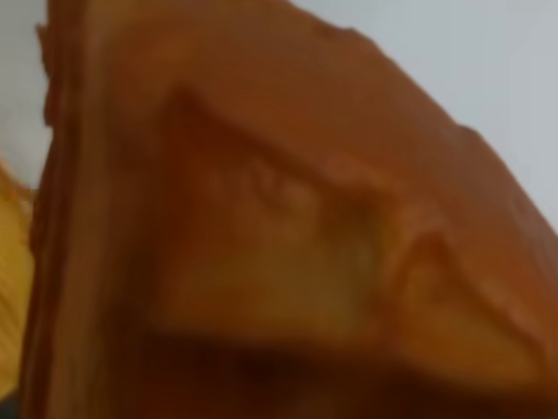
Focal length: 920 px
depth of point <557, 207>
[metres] 0.300 m
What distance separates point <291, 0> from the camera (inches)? 11.4 in
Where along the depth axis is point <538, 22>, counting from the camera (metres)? 0.305 m
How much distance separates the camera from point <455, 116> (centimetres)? 29.7 cm
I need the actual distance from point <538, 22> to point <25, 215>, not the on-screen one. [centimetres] 17.5 cm
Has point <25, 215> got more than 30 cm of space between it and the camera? No
